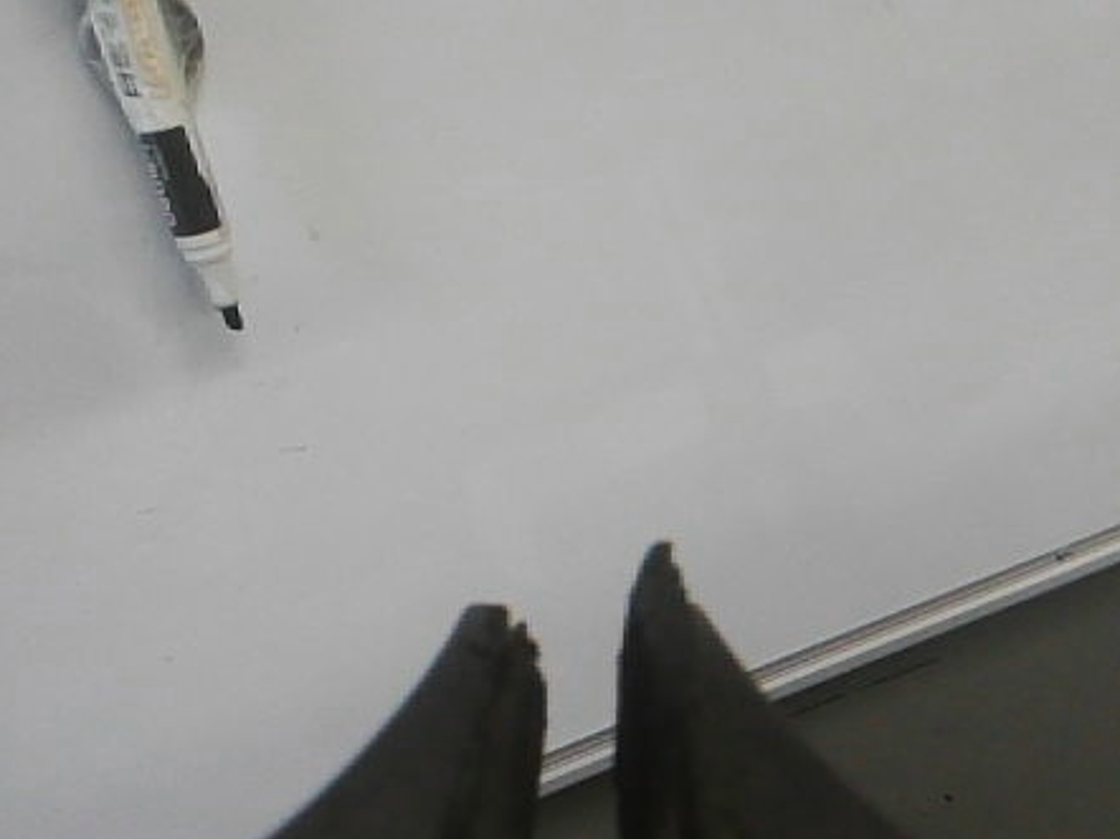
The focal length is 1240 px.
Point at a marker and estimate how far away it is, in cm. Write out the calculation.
Pixel: (117, 19)
Endpoints: (116, 99), (186, 75)
Apparent size = √((186 − 116)² + (99 − 75)²) = 74 px
True size ≈ 1.8 cm
Depth = focal length × true size ÷ apparent size = 1240 × 1.8 ÷ 74 = 30.2 cm
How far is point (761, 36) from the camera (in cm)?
38.0
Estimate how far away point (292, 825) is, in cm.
8.1
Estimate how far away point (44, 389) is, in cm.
36.1
